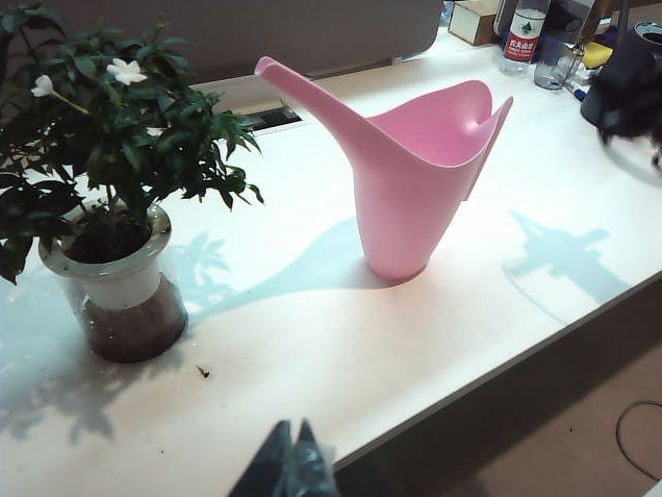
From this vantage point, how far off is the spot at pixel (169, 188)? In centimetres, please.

36.5

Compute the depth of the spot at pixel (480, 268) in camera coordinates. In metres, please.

0.629

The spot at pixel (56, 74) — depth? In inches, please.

13.1

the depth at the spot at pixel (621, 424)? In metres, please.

1.219

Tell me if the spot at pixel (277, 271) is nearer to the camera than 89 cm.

Yes.

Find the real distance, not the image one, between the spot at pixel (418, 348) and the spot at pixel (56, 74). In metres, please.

0.420

